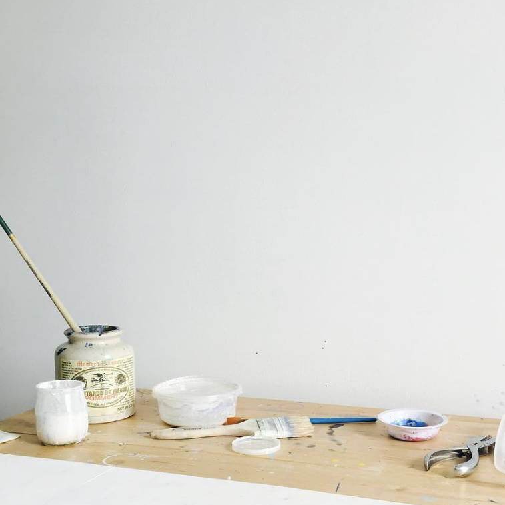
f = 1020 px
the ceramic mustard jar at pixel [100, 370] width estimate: 3.4 inches
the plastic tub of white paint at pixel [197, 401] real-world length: 3.5 inches
